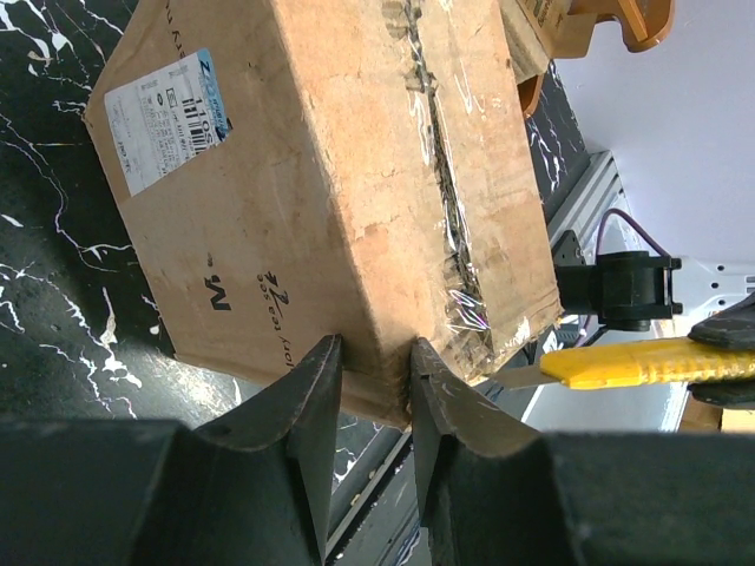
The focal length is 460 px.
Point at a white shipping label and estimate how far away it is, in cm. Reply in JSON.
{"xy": [166, 117], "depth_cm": 17.2}
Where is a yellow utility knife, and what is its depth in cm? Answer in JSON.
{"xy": [669, 360], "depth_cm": 14.2}
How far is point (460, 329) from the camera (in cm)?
15.7
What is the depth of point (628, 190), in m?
0.81
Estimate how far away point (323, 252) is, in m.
0.13
